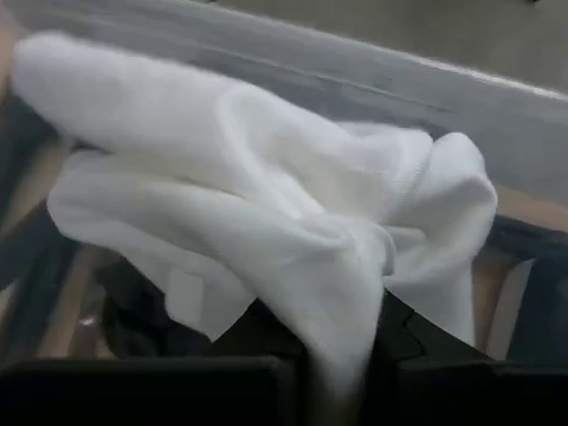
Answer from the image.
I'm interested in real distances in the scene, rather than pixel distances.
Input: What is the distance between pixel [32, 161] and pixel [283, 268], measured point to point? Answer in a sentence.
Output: Taking depth into account, pixel [32, 161] and pixel [283, 268] are 25.3 centimetres apart.
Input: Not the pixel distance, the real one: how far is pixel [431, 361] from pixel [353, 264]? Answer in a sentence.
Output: A straight line from pixel [431, 361] to pixel [353, 264] would be 2.6 centimetres long.
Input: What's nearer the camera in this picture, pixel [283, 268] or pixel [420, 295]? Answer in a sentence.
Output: Depth-wise, of pixel [283, 268] and pixel [420, 295], the nearer is pixel [283, 268].
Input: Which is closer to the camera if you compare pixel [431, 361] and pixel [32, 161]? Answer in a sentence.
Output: Between pixel [32, 161] and pixel [431, 361], the nearer to the camera turns out to be pixel [431, 361].
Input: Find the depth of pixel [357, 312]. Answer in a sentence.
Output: In camera coordinates, pixel [357, 312] has a depth of 7.2 centimetres.
